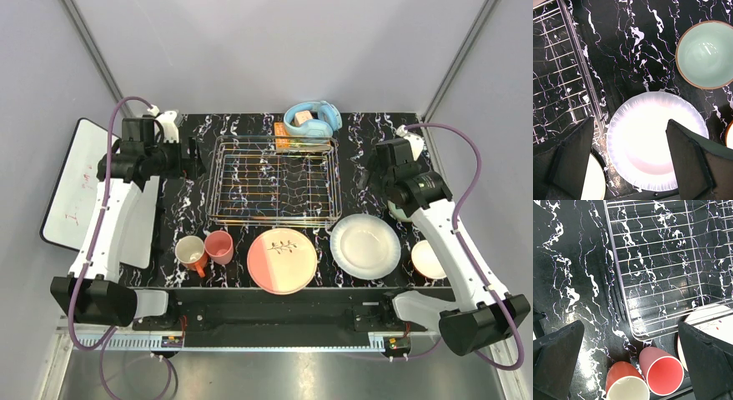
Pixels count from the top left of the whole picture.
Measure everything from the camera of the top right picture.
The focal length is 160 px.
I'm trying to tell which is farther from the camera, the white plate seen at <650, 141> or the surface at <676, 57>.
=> The white plate seen at <650, 141> is further.
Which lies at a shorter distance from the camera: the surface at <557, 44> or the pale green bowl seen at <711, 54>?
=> The pale green bowl seen at <711, 54>, by the look of it.
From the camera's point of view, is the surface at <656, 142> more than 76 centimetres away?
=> no
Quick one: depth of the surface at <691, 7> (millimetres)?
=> The surface at <691, 7> sits about 349 millimetres away.
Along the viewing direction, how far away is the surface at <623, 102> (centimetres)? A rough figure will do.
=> The camera is 38 centimetres from the surface at <623, 102>.
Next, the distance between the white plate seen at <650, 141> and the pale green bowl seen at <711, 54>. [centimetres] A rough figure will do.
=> It comes to 22 centimetres.
